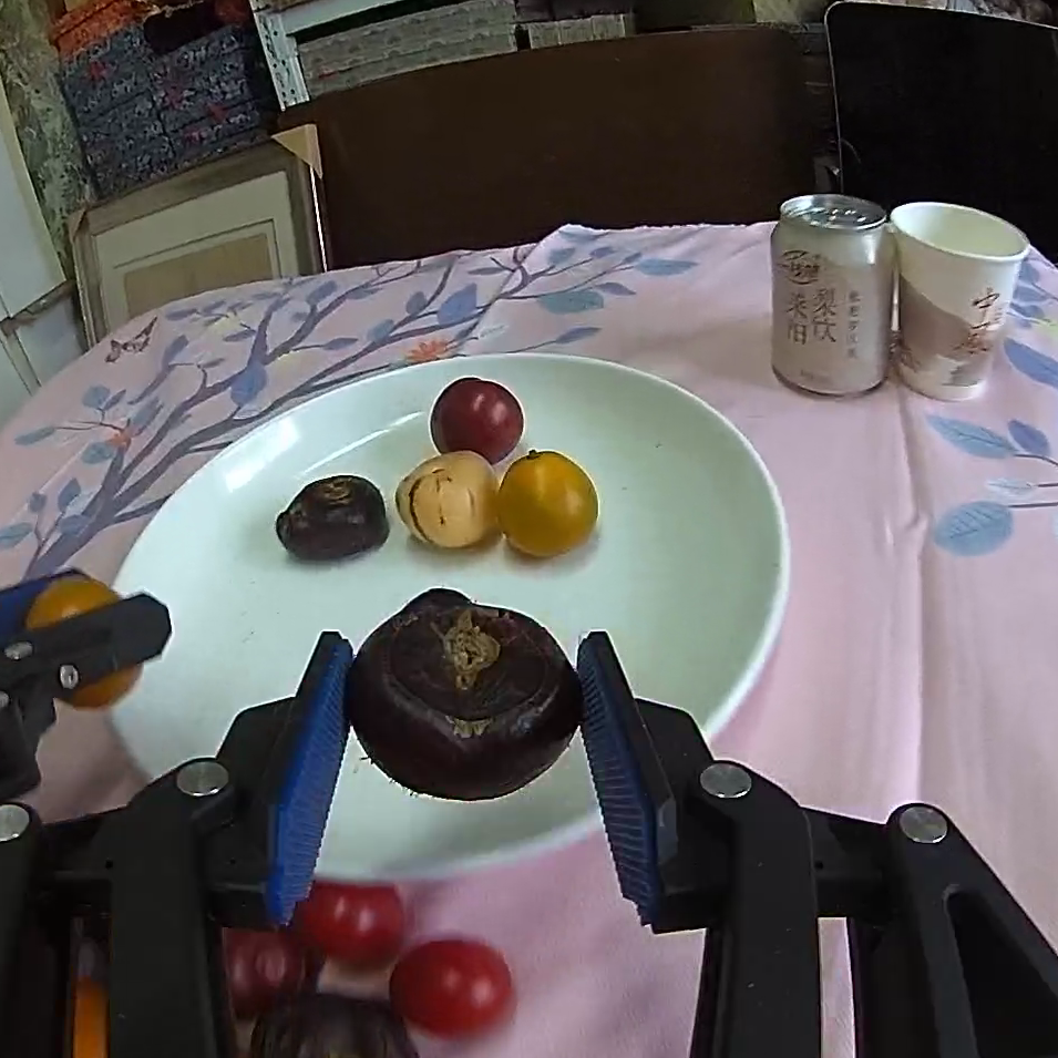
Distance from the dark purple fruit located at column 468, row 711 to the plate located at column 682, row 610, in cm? around 13.7cm
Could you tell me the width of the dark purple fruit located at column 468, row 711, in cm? around 3.8cm
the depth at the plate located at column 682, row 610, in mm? around 219mm
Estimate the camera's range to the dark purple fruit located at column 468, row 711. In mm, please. around 102mm
